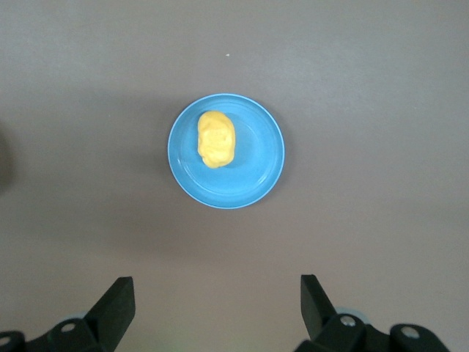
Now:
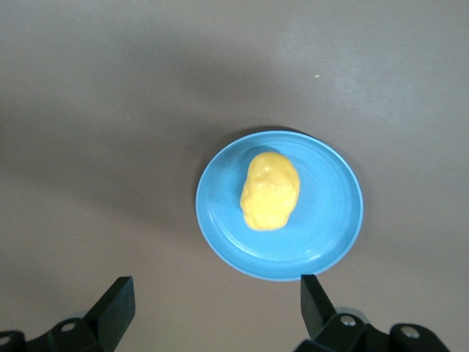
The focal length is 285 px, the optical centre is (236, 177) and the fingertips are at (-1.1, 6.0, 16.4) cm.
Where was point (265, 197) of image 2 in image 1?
[211, 139]
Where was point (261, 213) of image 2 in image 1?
[212, 151]
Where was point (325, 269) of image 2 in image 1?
[270, 188]
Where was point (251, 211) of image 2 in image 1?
[205, 153]
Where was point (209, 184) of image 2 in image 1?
[176, 146]
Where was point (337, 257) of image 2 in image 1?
[276, 176]
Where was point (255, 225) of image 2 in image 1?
[211, 162]
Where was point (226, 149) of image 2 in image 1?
[181, 117]
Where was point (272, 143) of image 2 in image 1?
[211, 106]
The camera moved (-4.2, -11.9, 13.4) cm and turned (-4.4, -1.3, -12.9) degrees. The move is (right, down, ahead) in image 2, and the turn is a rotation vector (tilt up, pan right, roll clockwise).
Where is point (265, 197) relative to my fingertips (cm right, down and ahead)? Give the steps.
Same point in image 1: (211, 139)
Lens distortion: small
With the camera's turn undone = (211, 139) rotated by (4.4, 1.3, 12.9) degrees = (229, 113)
Shift in y = 113 - 197 = -84 px
Pixels from centre = 113 - 177 = -64 px
Depth = (focal length × move down - pixels from centre × move ahead) / shift = (285 × (-11.9) - (-64) × 13.4) / (-84) = (-3391.5 - (-857.6)) / (-84) = -2533.9 / (-84) = 30.2 cm
Right of the camera = (x - centre x) × depth / focal length = (265 - 236) × 30.2 / 285 = 3.1 cm
Down from the camera = (y - centre y) × depth / focal length = (197 - 177) × 30.2 / 285 = 2.1 cm
Offset = (right, down, depth) - fingertips = (3.1, 2.1, 30.2) - (-1.1, 6.0, 16.4) = (4.2, -3.9, 13.8) cm
Would closing now pinch that exact spot? no
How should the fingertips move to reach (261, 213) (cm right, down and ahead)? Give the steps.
Same point in image 1: (212, 151)
Lens distortion: small
With the camera's turn undone = (212, 151) rotated by (4.4, 1.3, 12.9) degrees = (227, 125)
Shift in y = 125 - 213 = -88 px
Pixels from centre = 125 - 177 = -52 px
Depth = (focal length × move down - pixels from centre × move ahead) / shift = (285 × (-11.9) - (-52) × 13.4) / (-88) = (-3391.5 - (-696.8)) / (-88) = -2694.7 / (-88) = 30.6 cm
Right of the camera = (x - centre x) × depth / focal length = (261 - 236) × 30.6 / 285 = 2.7 cm
Down from the camera = (y - centre y) × depth / focal length = (213 - 177) × 30.6 / 285 = 3.9 cm
Offset = (right, down, depth) - fingertips = (2.7, 3.9, 30.6) - (-1.1, 6.0, 16.4) = (3.8, -2.1, 14.2) cm
Would closing now pinch that exact spot? no
